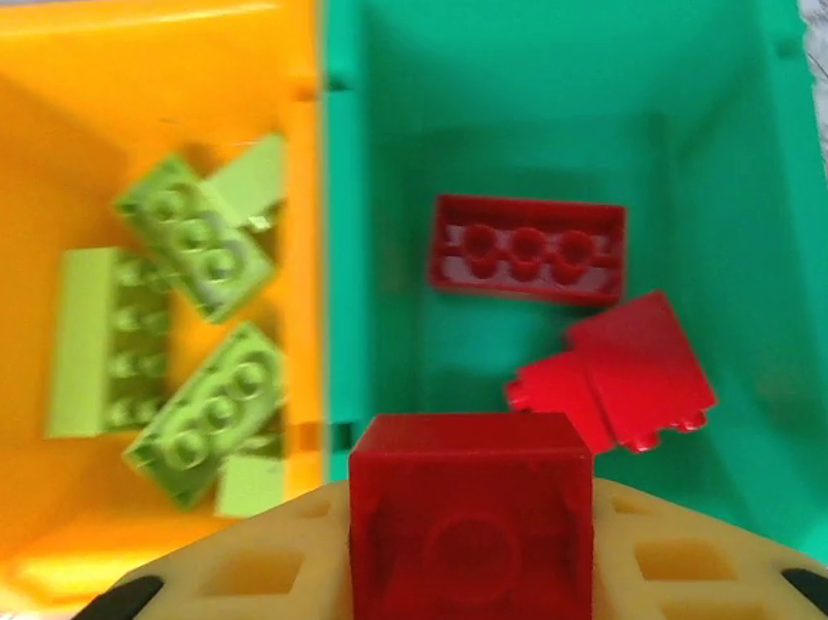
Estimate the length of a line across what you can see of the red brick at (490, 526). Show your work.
Real size ≈ 3.1 cm
Edges: (350, 526), (592, 526)
Size in the image = 592 − 350 = 242 px
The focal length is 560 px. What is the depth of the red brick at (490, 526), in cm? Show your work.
Depth = focal length × real size / size in the image = 560 × 3.1 / 242 = 7.2 cm
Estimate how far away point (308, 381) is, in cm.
13.2
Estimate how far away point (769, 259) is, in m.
0.14
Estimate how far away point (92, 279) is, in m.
0.19
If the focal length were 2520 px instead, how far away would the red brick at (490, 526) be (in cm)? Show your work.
Depth = focal length × real size / size in the image = 2520 × 3.1 / 242 = 32.3 cm
